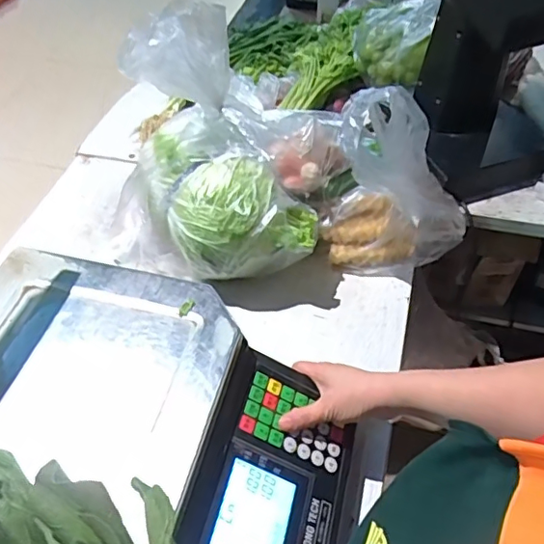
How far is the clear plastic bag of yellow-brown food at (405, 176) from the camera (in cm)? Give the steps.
Opposite edges: (366, 89), (435, 260)
Actual span ≈ 24.7 cm
Span in the image = sqrt((435 - 366)^2 + (260 - 89)^2) = 184 px
Focal length ≈ 540 px
Depth = focal length * actual span / span in the image = 540 * 24.7 / 184 = 72.5 cm
